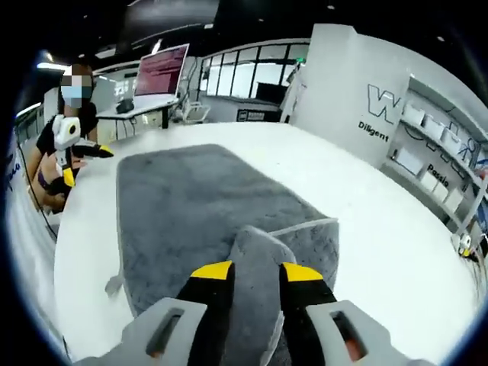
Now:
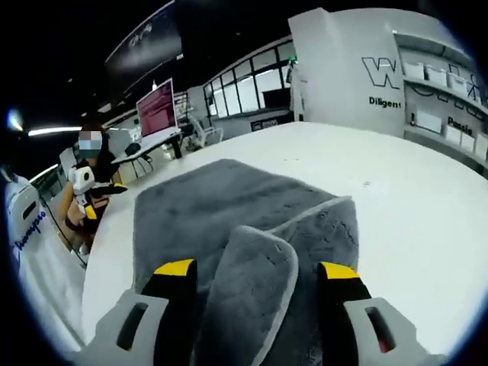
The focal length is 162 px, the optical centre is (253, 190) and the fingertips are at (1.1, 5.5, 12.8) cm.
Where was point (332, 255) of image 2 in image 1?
[320, 265]
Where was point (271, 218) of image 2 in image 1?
[267, 221]
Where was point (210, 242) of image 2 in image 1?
[210, 234]
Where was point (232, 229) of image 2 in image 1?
[239, 226]
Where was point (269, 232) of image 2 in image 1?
[272, 235]
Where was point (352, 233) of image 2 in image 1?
[336, 249]
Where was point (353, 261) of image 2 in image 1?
[335, 270]
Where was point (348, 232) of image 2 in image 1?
[333, 248]
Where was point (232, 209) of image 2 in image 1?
[228, 202]
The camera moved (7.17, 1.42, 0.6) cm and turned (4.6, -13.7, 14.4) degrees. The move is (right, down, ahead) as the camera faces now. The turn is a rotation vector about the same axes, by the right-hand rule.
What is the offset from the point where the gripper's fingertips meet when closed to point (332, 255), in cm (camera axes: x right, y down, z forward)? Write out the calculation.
In image 1: (320, 265)
Lens distortion: too large to triangulate
Estimated depth ≈ 15.0 cm
Right of the camera ≈ 8.6 cm
Down from the camera ≈ 7.1 cm
From the fingertips = (right, down, depth) − fingertips = (8.6, 7.1, 15.0) − (1.1, 5.5, 12.8) = (7.5, 1.6, 2.2) cm
Between the fingers? no
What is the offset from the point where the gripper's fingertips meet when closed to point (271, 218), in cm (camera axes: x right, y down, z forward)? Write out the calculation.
In image 1: (267, 221)
Lens distortion: small
Corrected for the turn = (267, 221) rotated by (-4.6, 13.7, -14.4) degrees = (318, 227)
Shift in x = 318 − 271 = 47 px
Pixels from centre = 318 − 253 = 65 px
Depth = (focal length × move right − pixels from centre × move ahead) / shift = (162 × 7.17 − 65 × 0.6) / 47 = (1161.54 − 39) / 47 = 1122.54 / 47 = 23.9 cm
Right of the camera = (x − centre x) × depth / focal length = (271 − 253) × 23.9 / 162 = 2.7 cm
Down from the camera = (y − centre y) × depth / focal length = (218 − 190) × 23.9 / 162 = 4.1 cm
From the fingertips = (right, down, depth) − fingertips = (2.7, 4.1, 23.9) − (1.1, 5.5, 12.8) = (1.6, -1.4, 11.1) cm
Between the fingers? no
